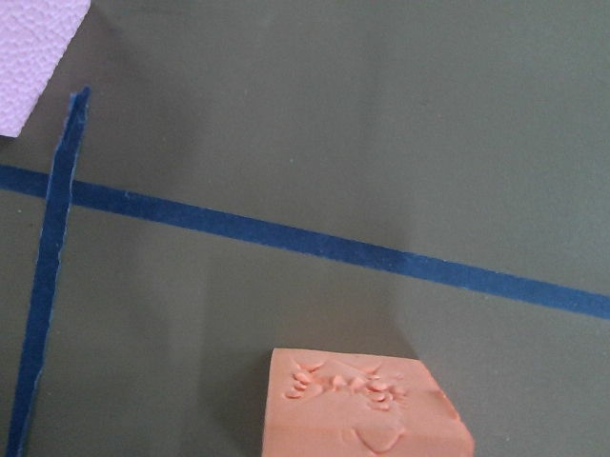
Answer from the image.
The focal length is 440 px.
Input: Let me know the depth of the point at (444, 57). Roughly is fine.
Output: Along the camera's viewing axis, the point at (444, 57) is 173 mm out.
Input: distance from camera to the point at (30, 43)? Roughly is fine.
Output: The point at (30, 43) is at a depth of 150 mm.
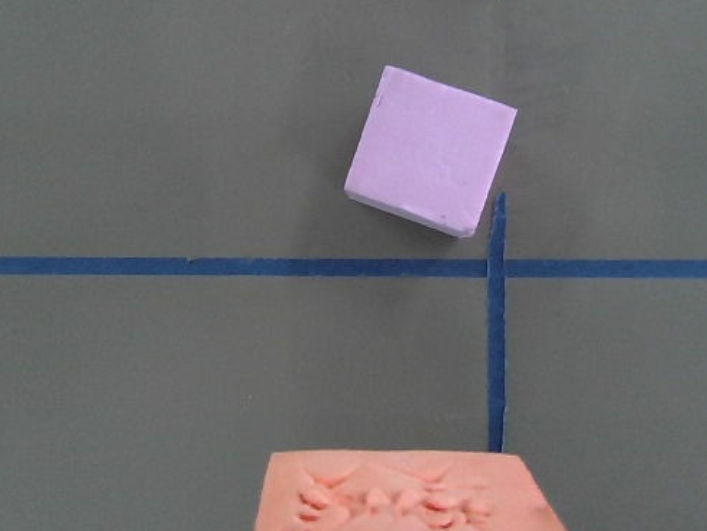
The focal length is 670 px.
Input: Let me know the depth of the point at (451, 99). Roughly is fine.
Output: Along the camera's viewing axis, the point at (451, 99) is 298 mm out.
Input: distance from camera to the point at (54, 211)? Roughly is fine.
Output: The point at (54, 211) is at a depth of 365 mm.
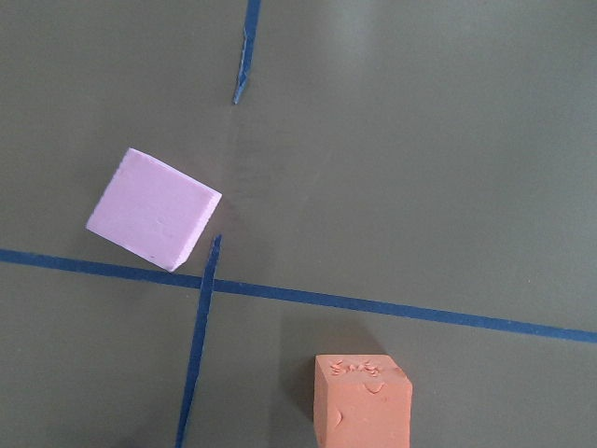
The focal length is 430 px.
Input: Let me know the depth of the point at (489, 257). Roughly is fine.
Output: Along the camera's viewing axis, the point at (489, 257) is 367 mm out.
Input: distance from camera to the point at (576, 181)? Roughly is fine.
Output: The point at (576, 181) is at a depth of 371 mm.
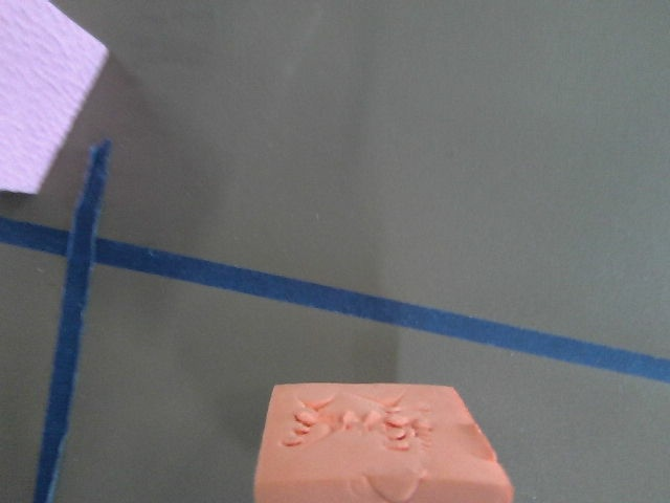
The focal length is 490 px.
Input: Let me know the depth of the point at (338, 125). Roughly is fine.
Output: Along the camera's viewing axis, the point at (338, 125) is 173 mm out.
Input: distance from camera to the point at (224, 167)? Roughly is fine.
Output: The point at (224, 167) is at a depth of 172 mm.
